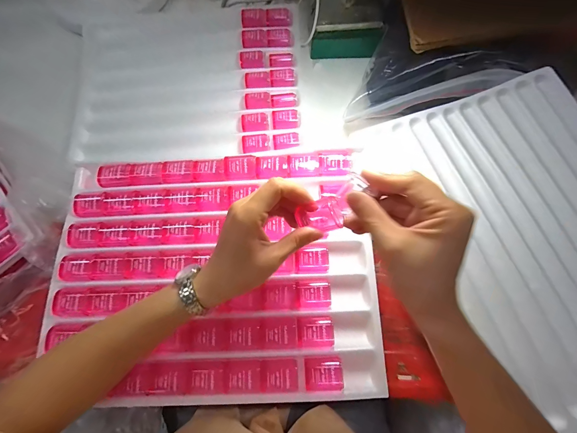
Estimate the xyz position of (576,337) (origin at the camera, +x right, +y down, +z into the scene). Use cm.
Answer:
(31.2, 13.1, 29.3)

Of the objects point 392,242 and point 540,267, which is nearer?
point 392,242

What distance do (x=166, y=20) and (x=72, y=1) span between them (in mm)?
165

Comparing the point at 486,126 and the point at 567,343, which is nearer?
the point at 567,343

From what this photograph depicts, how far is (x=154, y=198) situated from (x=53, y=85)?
0.698 metres

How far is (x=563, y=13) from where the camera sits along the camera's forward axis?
38.4 cm

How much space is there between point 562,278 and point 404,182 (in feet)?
0.895

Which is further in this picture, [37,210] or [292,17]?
[292,17]

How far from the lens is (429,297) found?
0.193 metres

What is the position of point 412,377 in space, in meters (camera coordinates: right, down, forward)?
(0.161, 0.210, 0.354)

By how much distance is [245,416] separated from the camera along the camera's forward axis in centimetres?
34.6

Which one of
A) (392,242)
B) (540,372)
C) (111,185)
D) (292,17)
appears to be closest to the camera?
(392,242)

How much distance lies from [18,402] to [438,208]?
0.360m

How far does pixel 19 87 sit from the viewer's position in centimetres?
66.4

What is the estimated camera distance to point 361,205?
0.210 metres

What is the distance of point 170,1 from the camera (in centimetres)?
54.0

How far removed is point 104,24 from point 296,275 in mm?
595

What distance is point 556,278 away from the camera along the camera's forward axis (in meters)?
0.311

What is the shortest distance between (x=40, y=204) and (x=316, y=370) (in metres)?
0.448

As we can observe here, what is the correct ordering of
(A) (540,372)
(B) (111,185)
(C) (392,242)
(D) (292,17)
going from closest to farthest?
1. (C) (392,242)
2. (A) (540,372)
3. (B) (111,185)
4. (D) (292,17)

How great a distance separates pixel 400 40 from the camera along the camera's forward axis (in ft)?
1.357

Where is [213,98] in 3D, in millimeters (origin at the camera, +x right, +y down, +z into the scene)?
(-144, -226, 519)

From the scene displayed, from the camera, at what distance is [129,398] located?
0.954ft
